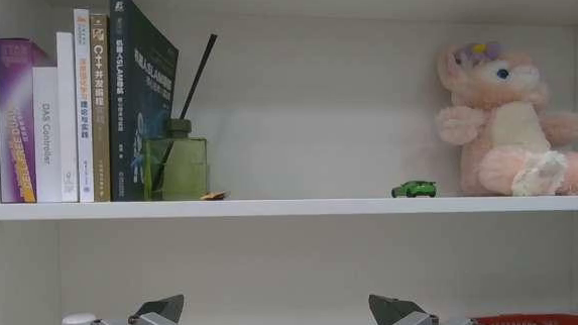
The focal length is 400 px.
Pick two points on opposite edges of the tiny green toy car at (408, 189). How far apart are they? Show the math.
Actual size: about 6.8 cm
Endpoints: (392, 189), (436, 189)
Apparent size = 436 - 392 = 44 px
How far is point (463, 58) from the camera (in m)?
0.672
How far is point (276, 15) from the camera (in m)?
0.693
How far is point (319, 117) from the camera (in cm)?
71.0
